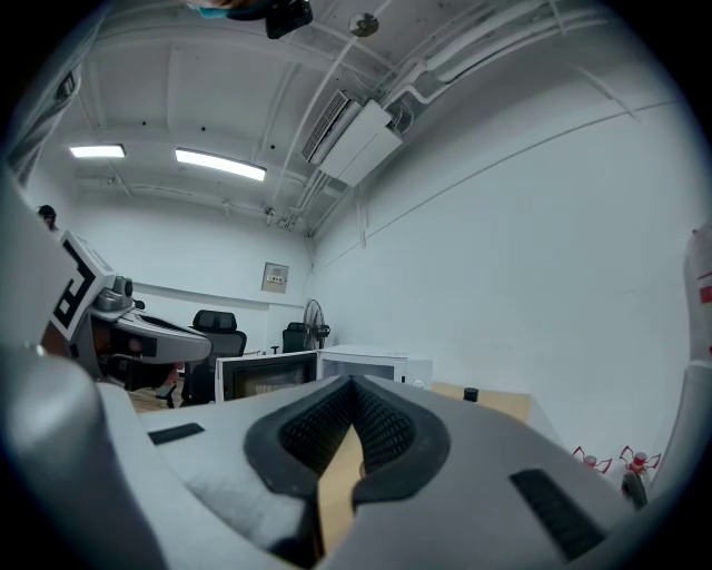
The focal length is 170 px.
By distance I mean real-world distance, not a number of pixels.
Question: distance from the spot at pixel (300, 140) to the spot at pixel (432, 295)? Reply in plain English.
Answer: Just about 244.9 centimeters.

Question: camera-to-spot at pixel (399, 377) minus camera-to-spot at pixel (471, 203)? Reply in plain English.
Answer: I'd say -45.1 centimeters.

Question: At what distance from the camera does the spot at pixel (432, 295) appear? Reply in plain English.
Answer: I'd estimate 114.4 centimeters.

